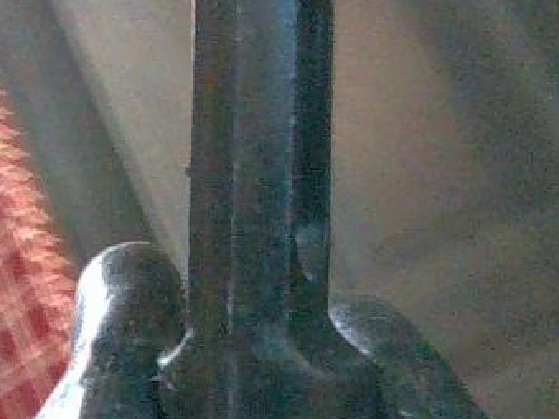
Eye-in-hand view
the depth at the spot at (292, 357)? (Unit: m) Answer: About 0.061 m.
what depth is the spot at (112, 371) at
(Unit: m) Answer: About 0.063 m.
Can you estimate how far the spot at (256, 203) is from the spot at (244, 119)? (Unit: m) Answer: About 0.008 m.
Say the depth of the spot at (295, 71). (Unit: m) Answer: About 0.062 m.
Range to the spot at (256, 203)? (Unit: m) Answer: About 0.061 m.
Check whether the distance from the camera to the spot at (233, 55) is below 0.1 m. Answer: Yes.
